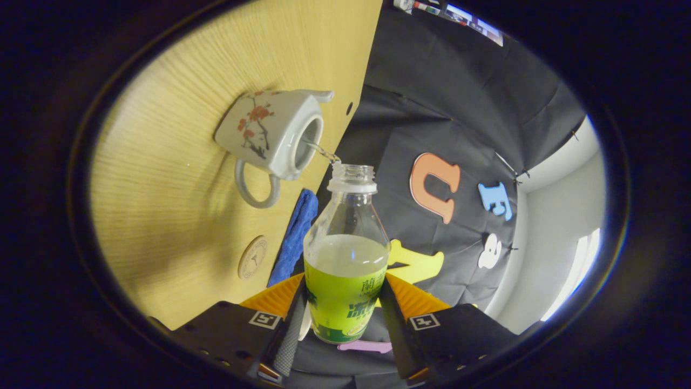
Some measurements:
From the camera, the surface at x=479, y=166 is more distant than the surface at x=413, y=170 by one hundred nine millimetres.
From where the picture was taken, the surface at x=421, y=193 is about six hundred eighty-five millimetres away.
Along the camera's viewing axis, the surface at x=442, y=289 is six hundred eight millimetres out.
The front-to-back separation from the surface at x=353, y=187 back to the surface at x=465, y=114 is five hundred fifty-six millimetres.
